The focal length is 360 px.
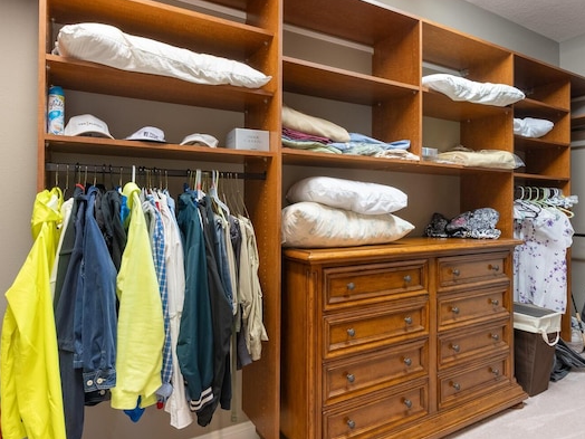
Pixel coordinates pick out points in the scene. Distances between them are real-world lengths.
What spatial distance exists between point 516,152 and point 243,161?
2.64 m

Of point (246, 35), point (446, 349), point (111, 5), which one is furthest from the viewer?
point (446, 349)

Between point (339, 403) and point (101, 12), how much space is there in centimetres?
189

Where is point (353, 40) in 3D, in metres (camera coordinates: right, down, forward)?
(0.37, -1.09, 2.21)

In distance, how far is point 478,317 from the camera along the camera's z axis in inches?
82.6

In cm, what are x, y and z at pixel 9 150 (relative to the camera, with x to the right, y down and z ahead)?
(-113, -28, 139)

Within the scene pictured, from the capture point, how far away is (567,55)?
346cm

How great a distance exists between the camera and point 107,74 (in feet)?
4.25

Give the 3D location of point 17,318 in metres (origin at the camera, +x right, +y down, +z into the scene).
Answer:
(-0.83, 0.30, 1.07)

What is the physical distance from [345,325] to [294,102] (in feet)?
4.00

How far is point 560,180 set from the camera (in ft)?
9.98

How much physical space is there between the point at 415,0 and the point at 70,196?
2452 mm

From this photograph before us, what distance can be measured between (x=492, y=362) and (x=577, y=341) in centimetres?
170

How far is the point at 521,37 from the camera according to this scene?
3181 mm

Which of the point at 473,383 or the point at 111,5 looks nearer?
the point at 111,5

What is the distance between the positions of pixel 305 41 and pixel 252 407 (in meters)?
1.97

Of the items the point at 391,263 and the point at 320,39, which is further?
the point at 320,39

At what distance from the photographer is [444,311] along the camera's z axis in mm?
1944

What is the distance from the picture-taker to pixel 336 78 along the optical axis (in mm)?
1787

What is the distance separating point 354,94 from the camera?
81.0 inches

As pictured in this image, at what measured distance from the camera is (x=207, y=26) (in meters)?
1.47

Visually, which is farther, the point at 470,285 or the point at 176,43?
the point at 470,285

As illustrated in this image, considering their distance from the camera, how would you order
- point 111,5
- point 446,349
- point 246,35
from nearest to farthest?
point 111,5, point 246,35, point 446,349
